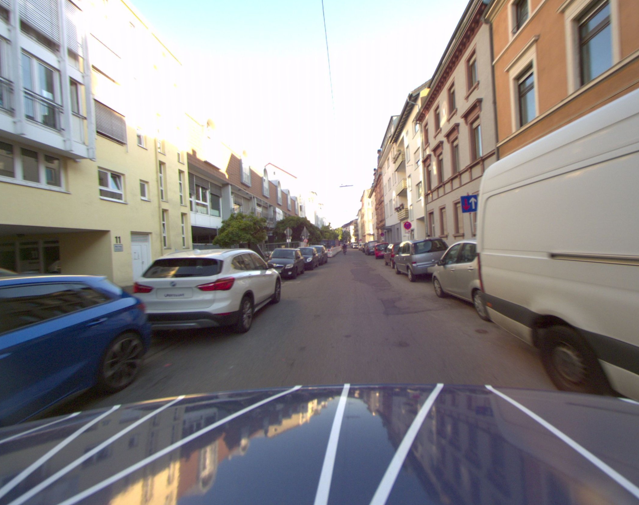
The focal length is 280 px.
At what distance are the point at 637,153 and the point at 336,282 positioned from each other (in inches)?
417

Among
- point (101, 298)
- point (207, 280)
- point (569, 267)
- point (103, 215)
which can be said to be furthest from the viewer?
point (103, 215)

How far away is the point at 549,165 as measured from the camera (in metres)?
2.34

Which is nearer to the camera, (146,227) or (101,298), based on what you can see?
(101,298)

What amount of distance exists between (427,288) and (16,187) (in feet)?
45.7

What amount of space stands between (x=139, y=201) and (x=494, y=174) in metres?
16.6

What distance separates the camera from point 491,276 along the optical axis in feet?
10.9

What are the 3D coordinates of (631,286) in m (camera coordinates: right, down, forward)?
(2.11, 0.23, 1.64)

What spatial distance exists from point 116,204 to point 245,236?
20.0 feet

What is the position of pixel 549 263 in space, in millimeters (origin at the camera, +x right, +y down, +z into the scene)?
(2137, 101, 2338)

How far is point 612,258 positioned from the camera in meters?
1.75

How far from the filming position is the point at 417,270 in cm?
979

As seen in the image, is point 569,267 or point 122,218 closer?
point 569,267

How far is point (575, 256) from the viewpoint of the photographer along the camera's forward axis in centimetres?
206

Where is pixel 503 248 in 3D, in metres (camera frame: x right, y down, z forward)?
(2.20, -0.04, 3.05)

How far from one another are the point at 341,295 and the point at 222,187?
21344mm

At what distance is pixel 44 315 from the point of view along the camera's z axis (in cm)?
341

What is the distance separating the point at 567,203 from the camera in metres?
2.13

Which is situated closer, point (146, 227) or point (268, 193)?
point (146, 227)

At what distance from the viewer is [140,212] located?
50.0ft

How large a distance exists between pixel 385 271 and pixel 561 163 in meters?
13.6

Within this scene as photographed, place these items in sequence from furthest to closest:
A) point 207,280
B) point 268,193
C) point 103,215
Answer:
point 268,193 > point 103,215 > point 207,280

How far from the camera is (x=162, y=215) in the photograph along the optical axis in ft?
56.9
